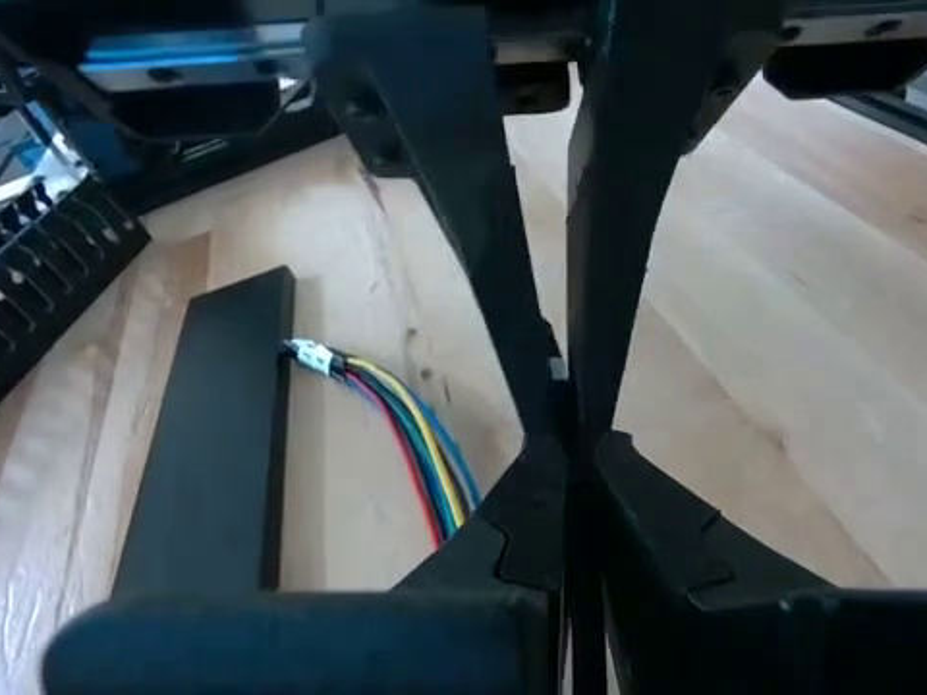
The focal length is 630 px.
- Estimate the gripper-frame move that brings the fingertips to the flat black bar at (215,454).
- left 4.6 inches, then down 2.1 inches, then forward 3.8 inches
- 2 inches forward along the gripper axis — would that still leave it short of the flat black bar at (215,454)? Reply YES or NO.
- YES
